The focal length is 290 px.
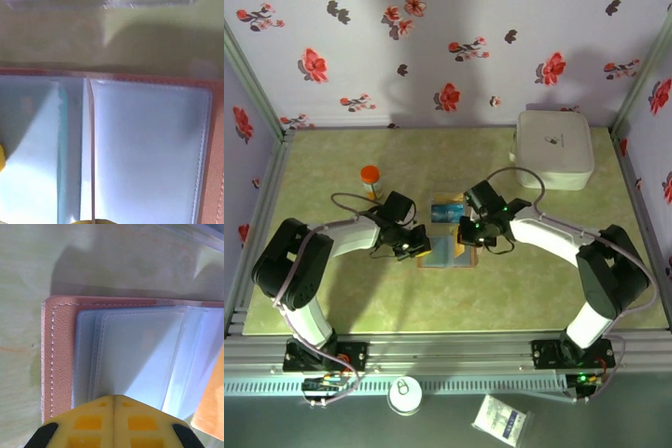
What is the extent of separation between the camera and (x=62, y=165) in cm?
15.8

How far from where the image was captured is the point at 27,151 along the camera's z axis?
0.17 meters

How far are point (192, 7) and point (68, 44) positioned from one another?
0.215ft

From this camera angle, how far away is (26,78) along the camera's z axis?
0.17m

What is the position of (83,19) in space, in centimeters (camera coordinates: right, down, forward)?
(-1.5, -4.8, 15.3)

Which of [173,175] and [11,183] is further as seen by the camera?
[11,183]

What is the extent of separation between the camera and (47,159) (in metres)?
0.16

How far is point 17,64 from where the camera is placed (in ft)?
0.57

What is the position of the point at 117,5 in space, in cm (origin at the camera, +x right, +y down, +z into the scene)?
(0.2, -5.2, 14.5)

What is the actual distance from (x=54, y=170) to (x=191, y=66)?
9.0 centimetres

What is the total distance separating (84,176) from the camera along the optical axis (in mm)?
163

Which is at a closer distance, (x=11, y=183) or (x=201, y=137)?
(x=201, y=137)

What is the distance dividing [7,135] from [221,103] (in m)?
0.12

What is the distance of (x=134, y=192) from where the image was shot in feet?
0.49

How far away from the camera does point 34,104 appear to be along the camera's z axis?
6.30 inches

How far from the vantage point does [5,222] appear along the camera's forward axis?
191 millimetres

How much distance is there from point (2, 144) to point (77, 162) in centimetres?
5.3

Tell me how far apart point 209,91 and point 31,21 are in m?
0.10

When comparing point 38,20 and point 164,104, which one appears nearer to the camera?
point 164,104

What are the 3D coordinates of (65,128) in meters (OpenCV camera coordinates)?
(-0.025, 0.009, 0.154)

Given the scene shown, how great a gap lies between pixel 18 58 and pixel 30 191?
0.08m
